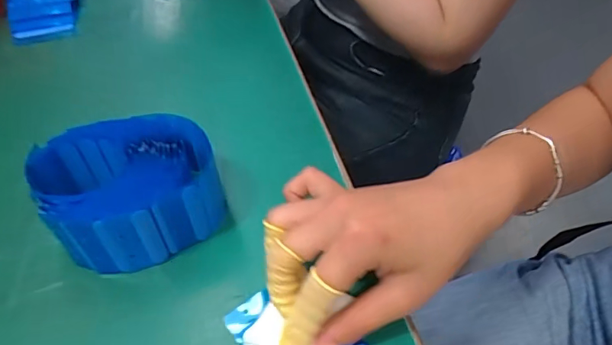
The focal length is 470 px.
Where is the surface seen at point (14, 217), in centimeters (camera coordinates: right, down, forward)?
(-18.9, 2.9, 32.1)

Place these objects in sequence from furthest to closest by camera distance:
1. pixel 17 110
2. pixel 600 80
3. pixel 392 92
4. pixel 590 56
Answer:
1. pixel 590 56
2. pixel 392 92
3. pixel 17 110
4. pixel 600 80

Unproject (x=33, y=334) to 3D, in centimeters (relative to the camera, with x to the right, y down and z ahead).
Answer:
(-14.8, 8.9, 26.8)

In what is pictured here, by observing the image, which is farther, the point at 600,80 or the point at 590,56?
the point at 590,56

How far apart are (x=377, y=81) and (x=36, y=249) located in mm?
458

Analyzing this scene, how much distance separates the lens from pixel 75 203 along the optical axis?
262 millimetres

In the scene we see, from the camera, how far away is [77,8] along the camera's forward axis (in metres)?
0.49

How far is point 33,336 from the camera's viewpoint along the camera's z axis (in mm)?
267

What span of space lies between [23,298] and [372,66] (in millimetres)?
482

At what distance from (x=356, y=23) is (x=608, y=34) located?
40.1 cm

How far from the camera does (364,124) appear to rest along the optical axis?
0.63 meters

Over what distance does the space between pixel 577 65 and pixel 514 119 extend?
0.409ft

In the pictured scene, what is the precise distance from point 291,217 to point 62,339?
0.14 meters

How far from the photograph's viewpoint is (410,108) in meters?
0.64

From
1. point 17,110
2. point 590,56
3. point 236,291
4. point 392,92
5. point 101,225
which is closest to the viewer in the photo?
point 101,225

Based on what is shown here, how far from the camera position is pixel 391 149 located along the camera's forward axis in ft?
2.16

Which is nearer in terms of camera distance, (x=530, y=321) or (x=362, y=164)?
(x=530, y=321)

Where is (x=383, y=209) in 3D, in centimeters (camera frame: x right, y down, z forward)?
(3.9, 1.9, 23.3)

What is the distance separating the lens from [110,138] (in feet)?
0.97

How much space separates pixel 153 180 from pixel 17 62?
11.99 inches

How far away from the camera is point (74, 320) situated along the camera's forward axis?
0.895 feet

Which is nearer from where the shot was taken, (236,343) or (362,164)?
(236,343)

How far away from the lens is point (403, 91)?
635 millimetres
